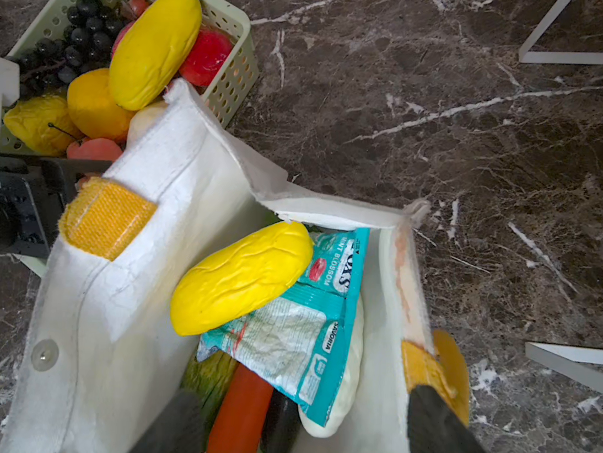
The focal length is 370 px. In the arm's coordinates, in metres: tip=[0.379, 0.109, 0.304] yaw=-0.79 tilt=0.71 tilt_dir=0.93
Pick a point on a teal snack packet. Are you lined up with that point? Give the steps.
Teal snack packet: pixel (289, 341)
Spot straight below the gripper: (334, 332)
Gap right in the image ≈ -0.034 m
Gap up in the image ≈ -0.007 m
Image right, in the arm's axes = (cos(yaw), sin(yaw)) = (cos(-0.79), sin(-0.79)) = (0.704, -0.710)
Image up, in the arm's axes = (-sin(yaw), cos(yaw)) = (0.710, 0.704)
Move = gap right · image right + gap up · image up = -0.034 · (0.704, -0.710) + (-0.007) · (0.710, 0.704) = (-0.029, 0.019) m
Goal = tip + move = (0.379, 0.109) + (-0.029, 0.019) = (0.350, 0.128) m
Distance to move = √((-0.029)² + 0.019²) = 0.035 m
Lined up (within 0.02 m)? 0.035 ≥ 0.02, so no
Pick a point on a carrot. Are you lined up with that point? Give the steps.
Carrot: pixel (234, 440)
Spot straight below the gripper: (334, 332)
Gap right in the image ≈ -0.084 m
Gap up in the image ≈ -0.082 m
Image right, in the arm's axes = (cos(yaw), sin(yaw)) = (cos(-0.79), sin(-0.79)) = (0.704, -0.710)
Image up, in the arm's axes = (-sin(yaw), cos(yaw)) = (0.710, 0.704)
Move = gap right · image right + gap up · image up = -0.084 · (0.704, -0.710) + (-0.082) · (0.710, 0.704) = (-0.117, 0.002) m
Goal = tip + move = (0.379, 0.109) + (-0.117, 0.002) = (0.262, 0.111) m
Distance to move = √((-0.117)² + 0.002²) = 0.117 m
Lined up (within 0.02 m)? 0.117 ≥ 0.02, so no
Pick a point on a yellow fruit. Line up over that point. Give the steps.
Yellow fruit: pixel (252, 270)
Spot straight below the gripper: (334, 332)
Gap right in the image ≈ -0.056 m
Gap up in the image ≈ 0.040 m
Image right, in the arm's axes = (cos(yaw), sin(yaw)) = (cos(-0.79), sin(-0.79)) = (0.704, -0.710)
Image up, in the arm's axes = (-sin(yaw), cos(yaw)) = (0.710, 0.704)
Move = gap right · image right + gap up · image up = -0.056 · (0.704, -0.710) + 0.040 · (0.710, 0.704) = (-0.011, 0.068) m
Goal = tip + move = (0.379, 0.109) + (-0.011, 0.068) = (0.368, 0.177) m
Distance to move = √((-0.011)² + 0.068²) = 0.069 m
Lined up already (within 0.02 m)? 0.069 ≥ 0.02, so no
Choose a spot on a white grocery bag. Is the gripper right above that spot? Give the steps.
White grocery bag: pixel (105, 357)
Spot straight below the gripper: (334, 332)
Gap right in the image ≈ -0.141 m
Gap up in the image ≈ -0.011 m
Image right, in the arm's axes = (cos(yaw), sin(yaw)) = (cos(-0.79), sin(-0.79)) = (0.704, -0.710)
Image up, in the arm's axes = (-sin(yaw), cos(yaw)) = (0.710, 0.704)
Move = gap right · image right + gap up · image up = -0.141 · (0.704, -0.710) + (-0.011) · (0.710, 0.704) = (-0.107, 0.092) m
Goal = tip + move = (0.379, 0.109) + (-0.107, 0.092) = (0.272, 0.201) m
Distance to move = √((-0.107)² + 0.092²) = 0.141 m
Lined up (within 0.02 m)? 0.141 ≥ 0.02, so no
